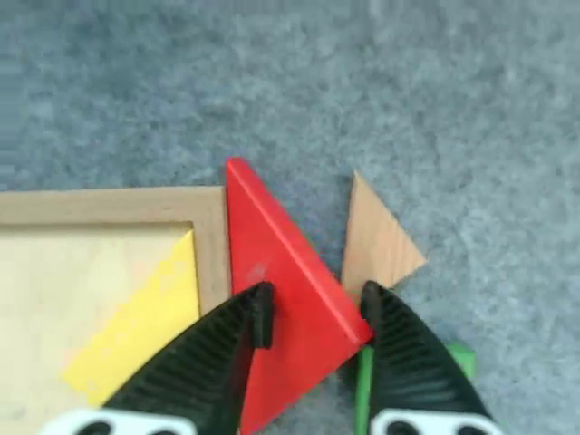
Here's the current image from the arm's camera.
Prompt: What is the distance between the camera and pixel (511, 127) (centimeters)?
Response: Pixel (511, 127) sits about 11.9cm away.

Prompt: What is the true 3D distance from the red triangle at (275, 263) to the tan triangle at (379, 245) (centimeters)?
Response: Roughly 3.1cm.

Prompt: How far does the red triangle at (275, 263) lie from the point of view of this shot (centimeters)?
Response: It's roughly 11.8cm from the lens.

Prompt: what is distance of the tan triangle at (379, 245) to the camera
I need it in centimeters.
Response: Close to 12.1cm.

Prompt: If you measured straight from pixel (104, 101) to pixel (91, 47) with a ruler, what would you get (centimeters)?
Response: Roughly 1.7cm.

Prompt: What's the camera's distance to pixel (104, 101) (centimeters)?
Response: I'd estimate 12.9cm.

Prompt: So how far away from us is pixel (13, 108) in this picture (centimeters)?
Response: Roughly 13.3cm from the viewpoint.

